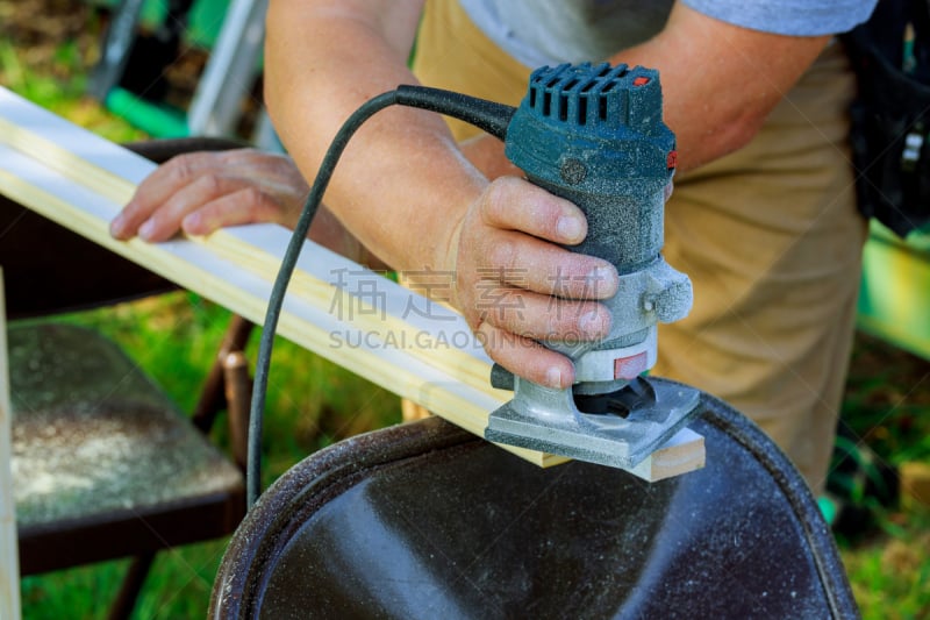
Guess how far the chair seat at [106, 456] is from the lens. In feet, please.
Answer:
~4.5 feet
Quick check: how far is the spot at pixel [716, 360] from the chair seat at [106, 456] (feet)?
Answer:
~1.7 feet
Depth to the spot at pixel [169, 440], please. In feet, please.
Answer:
~4.6 feet
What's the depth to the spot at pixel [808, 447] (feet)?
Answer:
~4.8 feet
